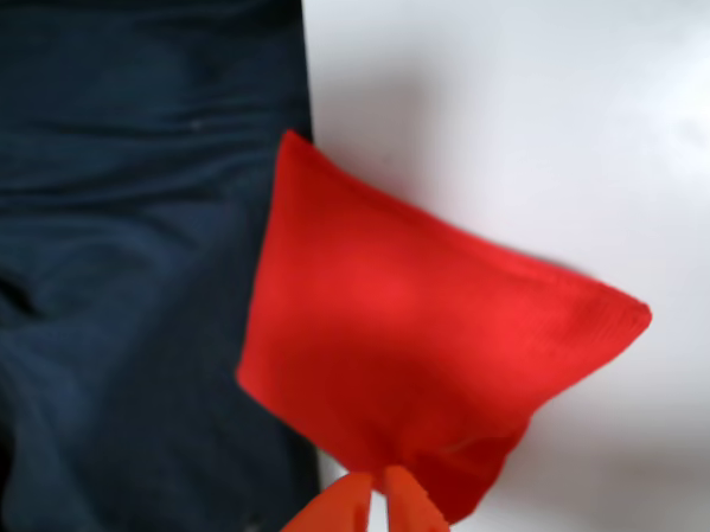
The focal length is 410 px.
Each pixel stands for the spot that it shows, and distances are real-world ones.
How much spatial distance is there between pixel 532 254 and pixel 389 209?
0.05 meters

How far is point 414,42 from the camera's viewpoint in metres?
0.12

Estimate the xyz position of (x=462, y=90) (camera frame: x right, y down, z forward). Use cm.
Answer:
(3.2, -5.2, 12.3)

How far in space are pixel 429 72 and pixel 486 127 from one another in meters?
0.02

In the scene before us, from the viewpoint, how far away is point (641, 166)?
4.46 inches

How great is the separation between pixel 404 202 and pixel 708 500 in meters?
0.15

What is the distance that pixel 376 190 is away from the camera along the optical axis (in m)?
0.14

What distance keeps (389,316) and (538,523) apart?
0.11 m

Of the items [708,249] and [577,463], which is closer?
[708,249]

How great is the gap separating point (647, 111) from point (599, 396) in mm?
92

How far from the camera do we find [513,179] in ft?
0.41

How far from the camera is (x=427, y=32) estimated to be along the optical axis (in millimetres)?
121

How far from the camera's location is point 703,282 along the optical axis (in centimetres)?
11.7

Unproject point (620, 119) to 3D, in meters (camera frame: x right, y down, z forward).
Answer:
(0.072, -0.040, 0.111)

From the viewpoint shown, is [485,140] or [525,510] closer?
[485,140]

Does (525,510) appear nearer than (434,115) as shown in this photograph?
No

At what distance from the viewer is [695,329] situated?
0.401 feet

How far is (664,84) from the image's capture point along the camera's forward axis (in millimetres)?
105

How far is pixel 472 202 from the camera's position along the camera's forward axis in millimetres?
133

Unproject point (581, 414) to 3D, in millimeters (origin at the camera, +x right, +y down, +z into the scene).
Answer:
(80, 53, 145)

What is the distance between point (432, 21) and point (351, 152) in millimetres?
45
